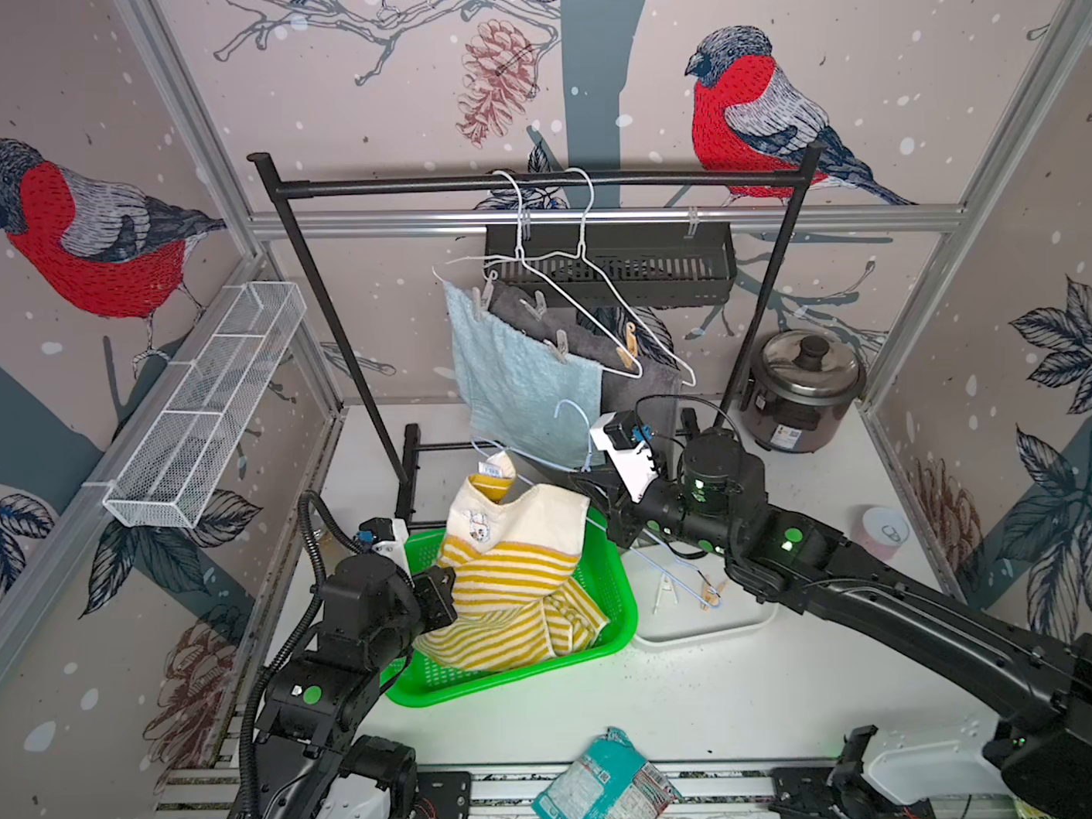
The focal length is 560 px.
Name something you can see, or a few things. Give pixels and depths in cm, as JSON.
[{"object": "silver rice cooker", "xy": [804, 382], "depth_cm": 101.6}, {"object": "beige clothespin grey towel", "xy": [537, 312], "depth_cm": 81.7}, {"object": "orange clothespin on grey towel", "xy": [629, 335], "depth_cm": 74.4}, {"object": "pink cup", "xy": [889, 528], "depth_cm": 95.7}, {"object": "white wire mesh shelf", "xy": [190, 440], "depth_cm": 75.5}, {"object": "teal snack packet", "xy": [610, 802], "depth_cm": 71.8}]
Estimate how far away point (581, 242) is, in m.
0.707
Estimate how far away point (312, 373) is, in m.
1.194
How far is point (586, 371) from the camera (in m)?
0.763
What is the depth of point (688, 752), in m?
0.796
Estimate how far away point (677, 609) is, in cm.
91.9
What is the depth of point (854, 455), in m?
1.139
